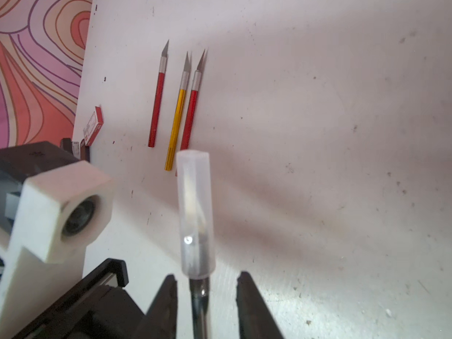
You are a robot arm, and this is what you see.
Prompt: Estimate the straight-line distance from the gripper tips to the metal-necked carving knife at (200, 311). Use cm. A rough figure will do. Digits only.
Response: 1

